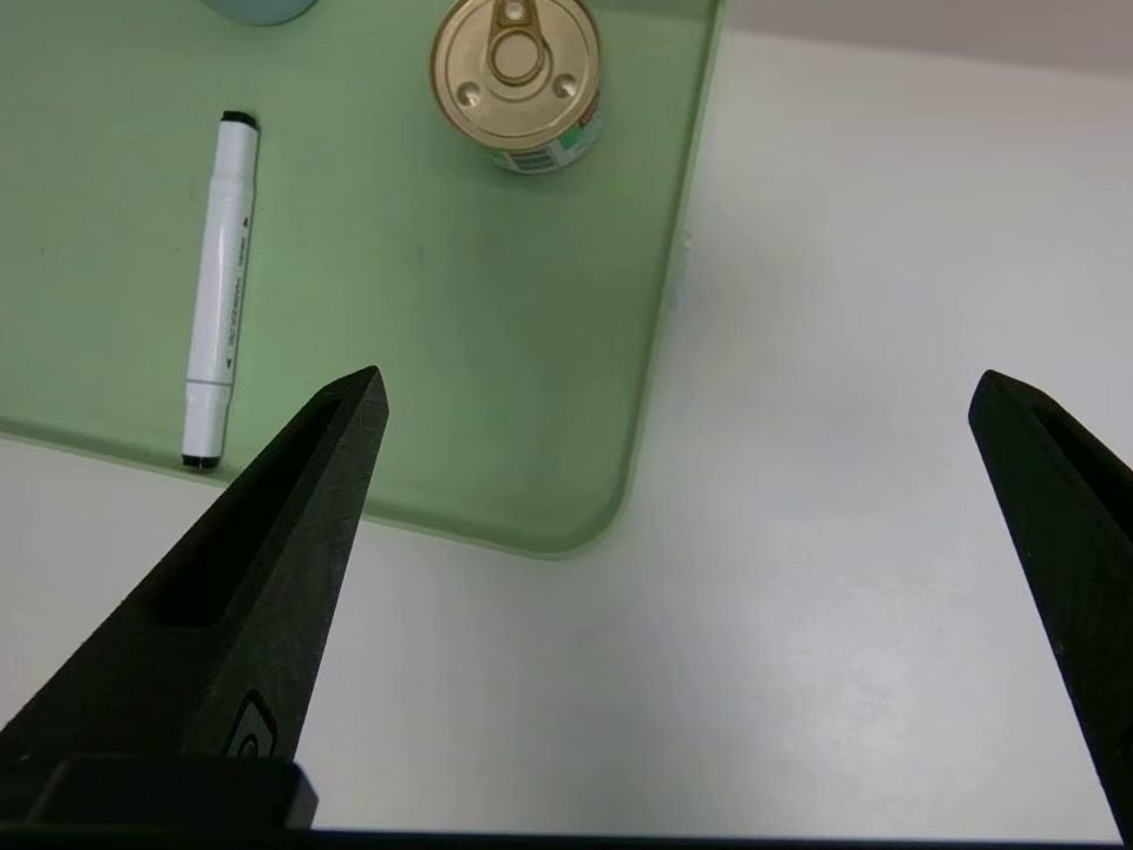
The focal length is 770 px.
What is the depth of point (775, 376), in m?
0.309
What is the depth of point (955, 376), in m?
0.300
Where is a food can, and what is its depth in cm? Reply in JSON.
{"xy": [516, 80], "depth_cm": 28.5}
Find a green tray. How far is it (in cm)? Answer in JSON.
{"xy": [469, 275], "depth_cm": 32.5}
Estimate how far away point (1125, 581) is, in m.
0.080
